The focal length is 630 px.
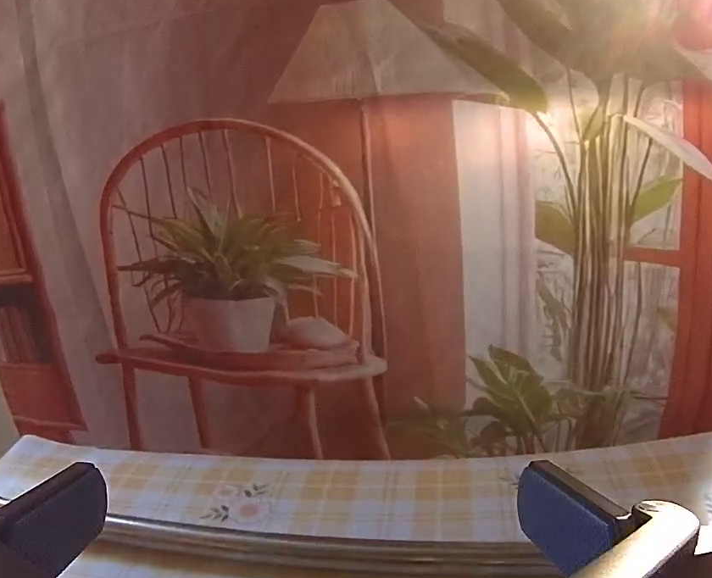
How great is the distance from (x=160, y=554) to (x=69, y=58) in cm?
67.9

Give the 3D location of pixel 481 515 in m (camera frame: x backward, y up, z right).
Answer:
(-0.510, -0.192, 0.109)

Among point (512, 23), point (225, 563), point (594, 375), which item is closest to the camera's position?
point (225, 563)

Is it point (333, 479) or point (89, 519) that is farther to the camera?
point (333, 479)

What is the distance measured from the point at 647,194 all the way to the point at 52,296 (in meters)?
0.883

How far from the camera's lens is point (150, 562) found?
0.479m

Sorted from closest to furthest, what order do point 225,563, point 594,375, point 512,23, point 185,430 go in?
point 225,563 < point 512,23 < point 594,375 < point 185,430

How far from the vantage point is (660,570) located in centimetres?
7.2

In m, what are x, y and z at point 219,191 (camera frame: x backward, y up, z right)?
(-0.823, 0.131, -0.179)

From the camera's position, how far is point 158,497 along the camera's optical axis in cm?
56.9

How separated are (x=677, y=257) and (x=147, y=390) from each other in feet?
2.647

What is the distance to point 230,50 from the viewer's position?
746 millimetres

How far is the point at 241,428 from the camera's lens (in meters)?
0.958

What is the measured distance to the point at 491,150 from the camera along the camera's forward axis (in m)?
0.730

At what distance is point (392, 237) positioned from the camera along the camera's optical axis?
2.630 feet

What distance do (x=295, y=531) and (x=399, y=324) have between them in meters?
0.387

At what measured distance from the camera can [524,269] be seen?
77.6 centimetres

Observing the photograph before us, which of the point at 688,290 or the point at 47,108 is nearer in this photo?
the point at 688,290

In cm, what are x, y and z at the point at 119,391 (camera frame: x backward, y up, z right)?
(-98.8, -16.7, -38.9)

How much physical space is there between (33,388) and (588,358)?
91.8 centimetres

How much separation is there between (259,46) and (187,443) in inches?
24.95

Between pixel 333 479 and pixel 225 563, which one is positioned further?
pixel 333 479

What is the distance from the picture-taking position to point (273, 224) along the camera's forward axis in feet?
2.711
